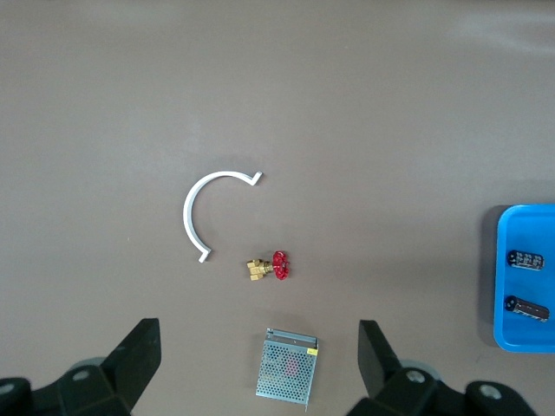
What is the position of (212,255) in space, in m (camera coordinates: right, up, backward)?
(-0.129, -0.083, -0.644)

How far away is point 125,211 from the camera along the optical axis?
0.65m

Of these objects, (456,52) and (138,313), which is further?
(138,313)

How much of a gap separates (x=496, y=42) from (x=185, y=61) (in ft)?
1.83

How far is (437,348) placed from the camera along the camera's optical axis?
2.070 ft

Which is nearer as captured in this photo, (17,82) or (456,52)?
(456,52)

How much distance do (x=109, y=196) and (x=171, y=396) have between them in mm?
417

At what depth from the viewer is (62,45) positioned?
2.075 feet

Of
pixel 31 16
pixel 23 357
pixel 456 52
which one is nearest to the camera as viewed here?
pixel 456 52

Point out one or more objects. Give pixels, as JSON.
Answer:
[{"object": "mesh box", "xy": [288, 378]}]

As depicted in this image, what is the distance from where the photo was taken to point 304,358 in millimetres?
614

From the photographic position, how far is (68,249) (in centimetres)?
66.1

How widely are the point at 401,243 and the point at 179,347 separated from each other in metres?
0.47

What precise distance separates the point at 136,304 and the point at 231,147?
0.36m

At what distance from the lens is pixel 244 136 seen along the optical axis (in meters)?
0.62

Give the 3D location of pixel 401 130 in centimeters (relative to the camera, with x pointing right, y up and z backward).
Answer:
(21.9, 14.7, -60.7)

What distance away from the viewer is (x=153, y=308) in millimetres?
659

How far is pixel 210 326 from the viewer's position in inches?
25.77
